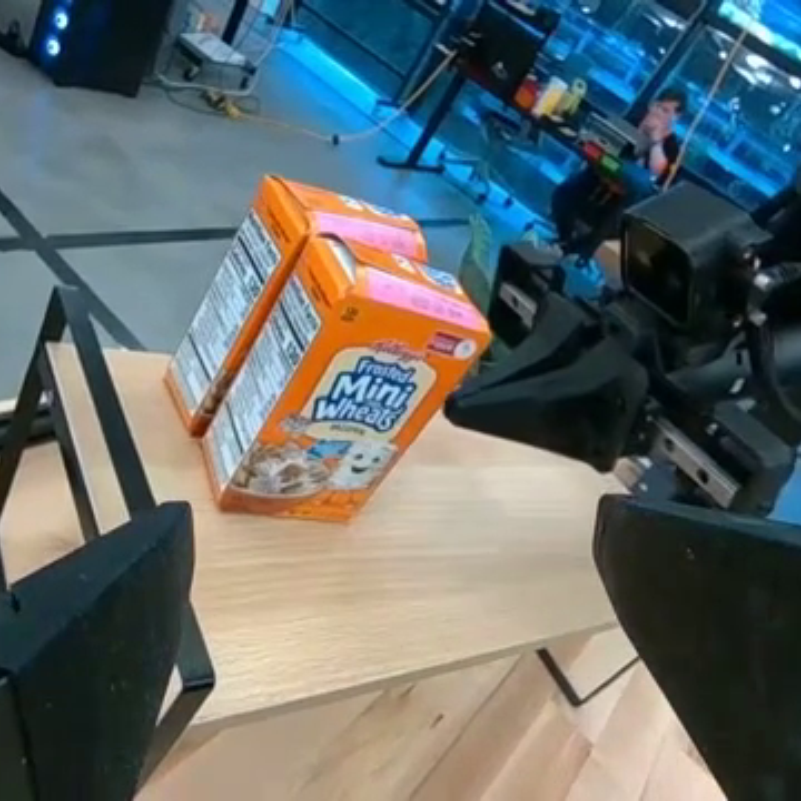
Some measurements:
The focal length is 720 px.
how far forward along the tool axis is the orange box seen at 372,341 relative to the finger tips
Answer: 6.8 inches.
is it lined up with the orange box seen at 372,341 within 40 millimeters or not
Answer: Yep.
